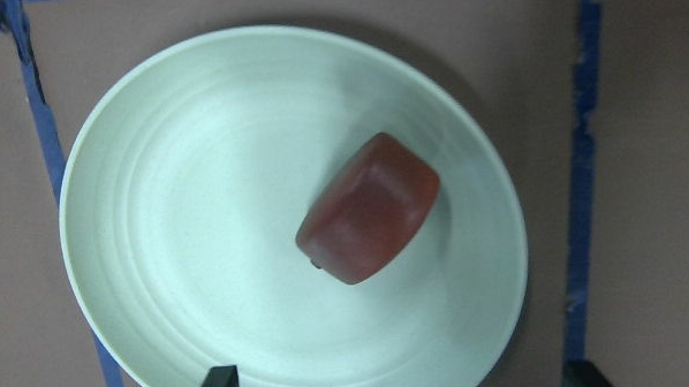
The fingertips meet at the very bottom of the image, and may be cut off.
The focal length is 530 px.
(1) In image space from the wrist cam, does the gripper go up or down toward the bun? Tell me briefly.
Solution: Camera frame says up.
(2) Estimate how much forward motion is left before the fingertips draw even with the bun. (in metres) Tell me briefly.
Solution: 0.031 m in the pointing direction.
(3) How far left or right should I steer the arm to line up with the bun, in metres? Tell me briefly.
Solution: 0.008 m to the left, roughly.
